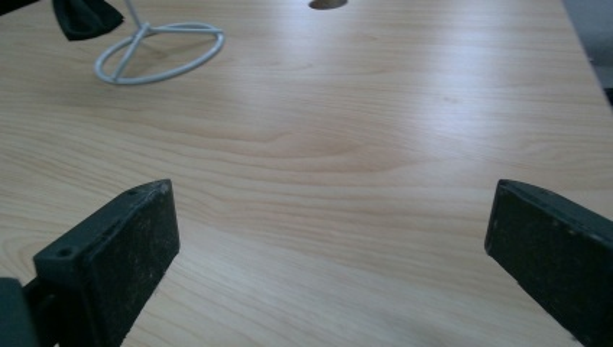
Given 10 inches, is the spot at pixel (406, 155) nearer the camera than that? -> yes
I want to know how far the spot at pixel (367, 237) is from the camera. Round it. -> approximately 6 inches
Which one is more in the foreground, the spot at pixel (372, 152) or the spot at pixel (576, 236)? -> the spot at pixel (576, 236)
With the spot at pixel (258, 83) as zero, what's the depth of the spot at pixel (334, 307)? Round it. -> approximately -5 inches
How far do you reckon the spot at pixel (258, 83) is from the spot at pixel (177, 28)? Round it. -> approximately 6 inches
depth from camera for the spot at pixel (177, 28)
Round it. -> approximately 14 inches
